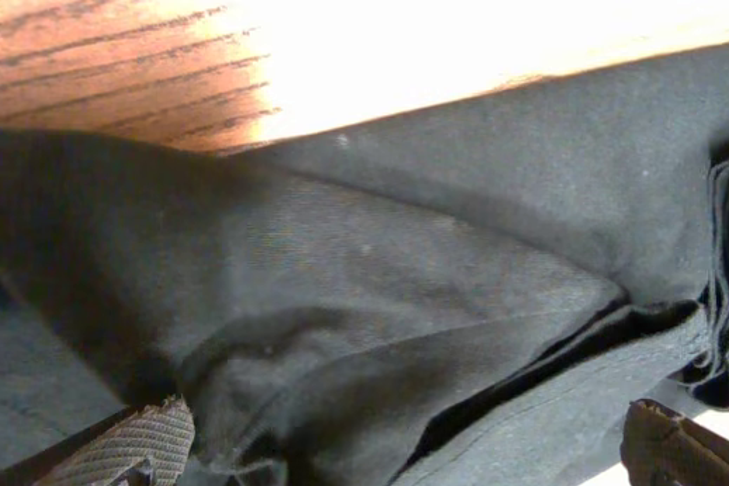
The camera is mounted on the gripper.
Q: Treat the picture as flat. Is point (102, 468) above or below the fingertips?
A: below
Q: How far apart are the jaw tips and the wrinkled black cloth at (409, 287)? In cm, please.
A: 4.1
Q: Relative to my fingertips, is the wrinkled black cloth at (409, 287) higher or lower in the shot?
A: higher
